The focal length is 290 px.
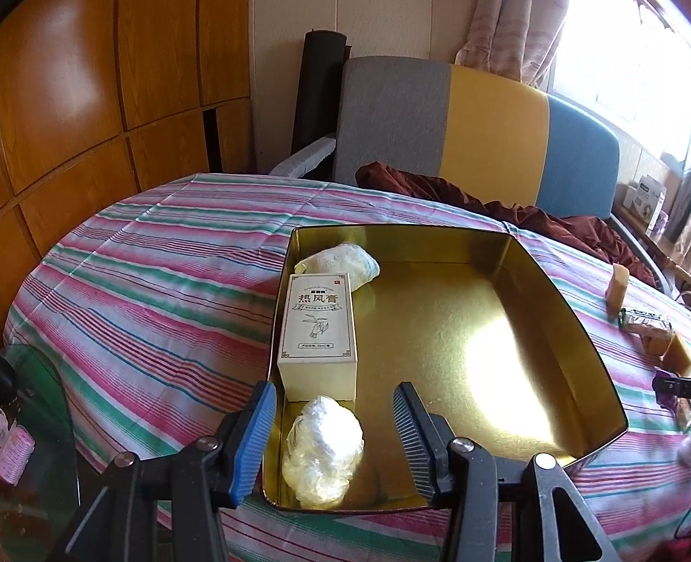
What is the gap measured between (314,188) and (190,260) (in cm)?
27.9

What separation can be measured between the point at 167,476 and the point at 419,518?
0.532ft

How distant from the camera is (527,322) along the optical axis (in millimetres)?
281

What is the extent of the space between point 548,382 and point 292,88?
4.663 feet

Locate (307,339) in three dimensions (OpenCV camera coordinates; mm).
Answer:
(-25, 39, 189)

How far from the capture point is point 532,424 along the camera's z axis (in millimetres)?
189

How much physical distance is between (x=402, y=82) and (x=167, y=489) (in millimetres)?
1122

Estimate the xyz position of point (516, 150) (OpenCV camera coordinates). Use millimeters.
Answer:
(594, -470, 813)

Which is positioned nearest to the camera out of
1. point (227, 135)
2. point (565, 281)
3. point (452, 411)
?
point (452, 411)

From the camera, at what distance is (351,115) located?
3.040ft

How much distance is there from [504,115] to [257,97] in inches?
43.24

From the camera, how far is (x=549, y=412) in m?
0.196

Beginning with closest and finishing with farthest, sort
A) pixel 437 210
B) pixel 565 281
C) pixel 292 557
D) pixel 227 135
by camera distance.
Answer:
pixel 292 557 → pixel 565 281 → pixel 437 210 → pixel 227 135

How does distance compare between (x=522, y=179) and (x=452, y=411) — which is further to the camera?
(x=522, y=179)

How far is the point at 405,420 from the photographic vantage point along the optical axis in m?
0.094

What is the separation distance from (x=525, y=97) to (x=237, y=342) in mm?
1139

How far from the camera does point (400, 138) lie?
0.919 metres

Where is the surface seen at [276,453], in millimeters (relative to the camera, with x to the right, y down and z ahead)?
(-43, 107, 153)

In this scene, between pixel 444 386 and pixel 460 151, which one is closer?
pixel 444 386

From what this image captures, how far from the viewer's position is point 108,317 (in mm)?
262

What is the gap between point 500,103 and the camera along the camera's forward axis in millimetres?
766

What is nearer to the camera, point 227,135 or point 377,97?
point 377,97

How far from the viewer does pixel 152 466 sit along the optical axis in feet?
0.191
